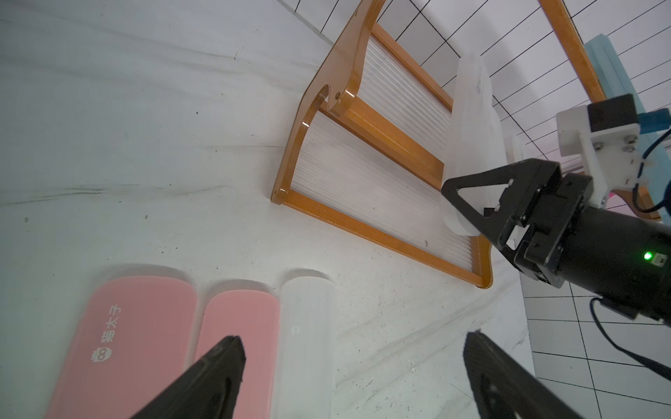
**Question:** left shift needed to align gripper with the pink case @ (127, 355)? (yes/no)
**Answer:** yes

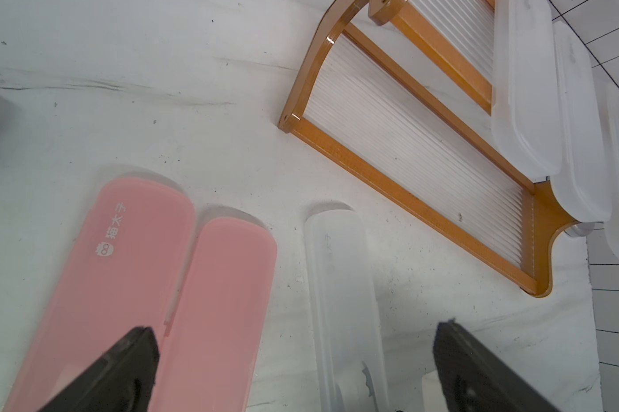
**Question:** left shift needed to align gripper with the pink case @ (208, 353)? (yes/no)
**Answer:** yes

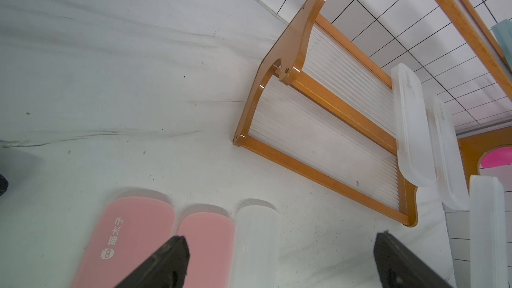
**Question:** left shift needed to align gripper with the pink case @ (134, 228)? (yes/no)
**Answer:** yes

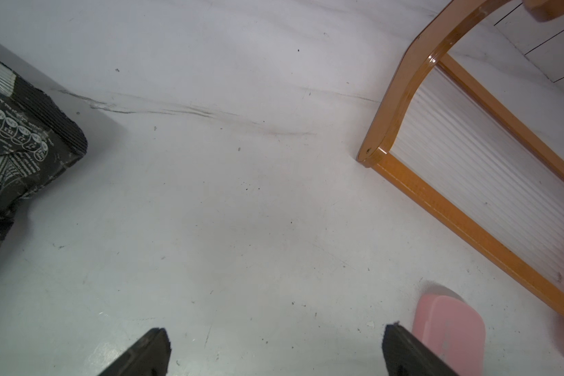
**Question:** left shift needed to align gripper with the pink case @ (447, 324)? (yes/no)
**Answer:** no

